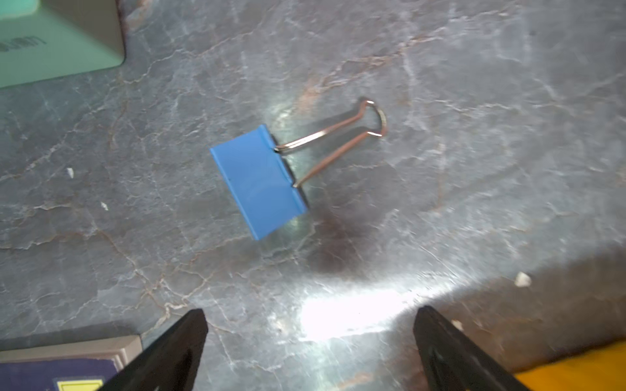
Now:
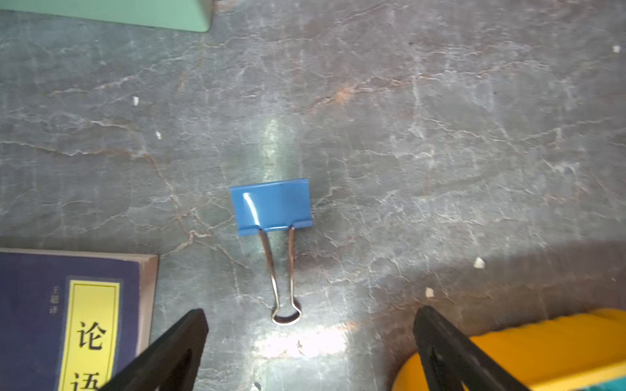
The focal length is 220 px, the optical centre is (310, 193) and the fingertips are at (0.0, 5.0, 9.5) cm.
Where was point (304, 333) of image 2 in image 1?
out of view
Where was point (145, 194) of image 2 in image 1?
[110, 274]
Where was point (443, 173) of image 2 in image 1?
[461, 172]
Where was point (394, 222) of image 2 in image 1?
[400, 249]
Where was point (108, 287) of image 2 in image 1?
[92, 385]
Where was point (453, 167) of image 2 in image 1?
[474, 161]
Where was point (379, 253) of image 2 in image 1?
[385, 291]
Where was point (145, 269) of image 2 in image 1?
[122, 361]
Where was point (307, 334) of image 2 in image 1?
out of view
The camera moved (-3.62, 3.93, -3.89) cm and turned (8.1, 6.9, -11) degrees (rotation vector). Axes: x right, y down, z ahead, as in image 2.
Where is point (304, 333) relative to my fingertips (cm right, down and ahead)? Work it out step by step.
Match in image 1: out of view, so can't triangulate
Estimated depth ≈ 16.1 cm
Right of the camera ≈ -0.5 cm
Down from the camera ≈ 9.6 cm
Offset = (right, down, depth) - fingertips = (-0.5, 9.6, 16.1) - (0.0, 5.0, 9.5) = (-0.5, 4.6, 6.6) cm
Would closing now pinch that exact spot? no
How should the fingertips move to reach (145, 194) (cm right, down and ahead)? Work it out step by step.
Match in image 1: (110, 274)
Lens distortion: small
Corrected for the turn = (110, 274) rotated by (-8.1, -6.9, 11) degrees = (23, 274)
Shift in x = 23 - 145 = -122 px
Pixels from centre = 23 - 310 = -287 px
Depth = (focal length * move right - pixels from centre * move ahead) / shift = (220 * (-3.62) - (-287) * (-3.89)) / (-122) = (-796.4 - 1116.43) / (-122) = -1912.83 / (-122) = 15.7 cm
Right of the camera = (x - centre x) * depth / focal length = (145 - 310) * 15.7 / 220 = -11.8 cm
Down from the camera = (y - centre y) * depth / focal length = (194 - 193) * 15.7 / 220 = 0.1 cm
Offset = (right, down, depth) - fingertips = (-11.8, 0.1, 15.7) - (0.0, 5.0, 9.5) = (-11.8, -4.9, 6.2) cm
Would closing now pinch that exact spot? no
